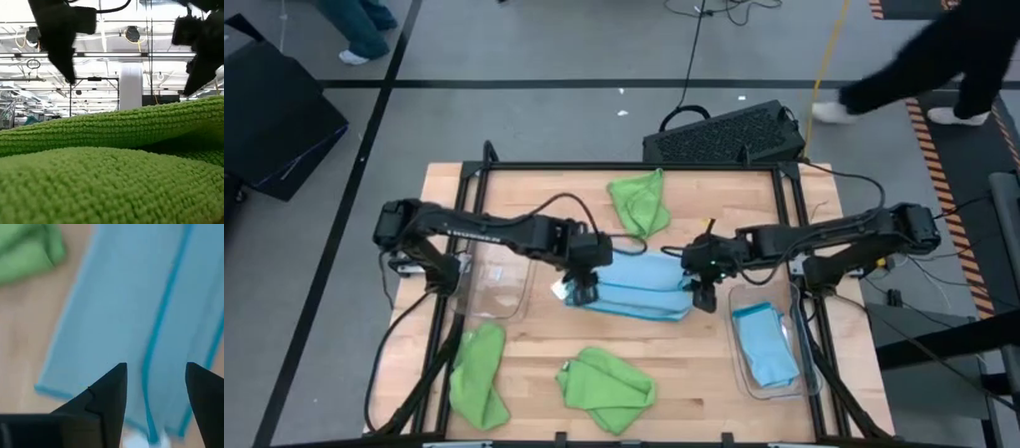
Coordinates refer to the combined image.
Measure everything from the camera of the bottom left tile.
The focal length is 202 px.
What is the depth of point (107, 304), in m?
0.237
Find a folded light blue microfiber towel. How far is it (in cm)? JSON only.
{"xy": [144, 317], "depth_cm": 23.5}
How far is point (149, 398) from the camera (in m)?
0.232
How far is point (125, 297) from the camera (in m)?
0.237
